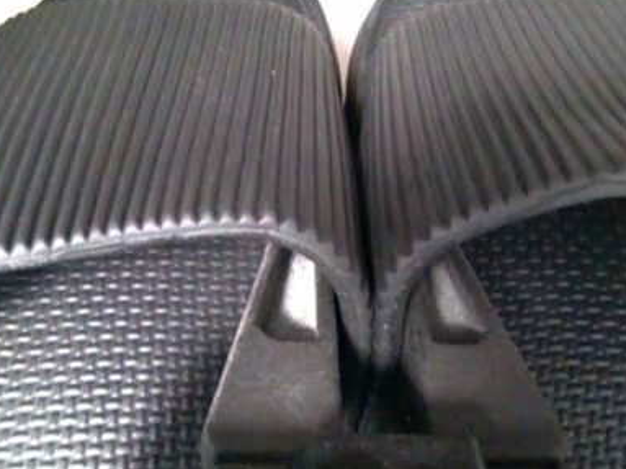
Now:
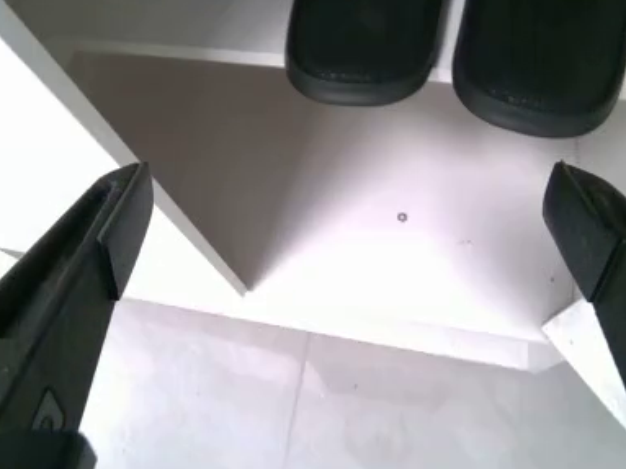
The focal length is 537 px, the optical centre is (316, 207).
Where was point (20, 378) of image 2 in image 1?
on the gripper
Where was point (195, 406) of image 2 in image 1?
out of view
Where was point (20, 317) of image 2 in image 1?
on the gripper
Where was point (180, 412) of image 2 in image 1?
out of view
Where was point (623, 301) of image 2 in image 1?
on the gripper
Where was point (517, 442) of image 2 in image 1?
out of view
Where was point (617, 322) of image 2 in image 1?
on the gripper
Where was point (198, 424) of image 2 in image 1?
out of view
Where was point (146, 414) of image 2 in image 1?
out of view
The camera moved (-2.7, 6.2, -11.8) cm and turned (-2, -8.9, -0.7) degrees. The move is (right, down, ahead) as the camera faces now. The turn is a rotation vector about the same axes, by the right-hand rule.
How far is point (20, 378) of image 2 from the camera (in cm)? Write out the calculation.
Same point in image 1: it moves with the camera, so can't triangulate
Depth ≈ 7.0 cm
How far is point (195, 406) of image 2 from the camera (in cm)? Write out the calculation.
Same point in image 1: out of view, so can't triangulate
Depth ≈ 54.1 cm
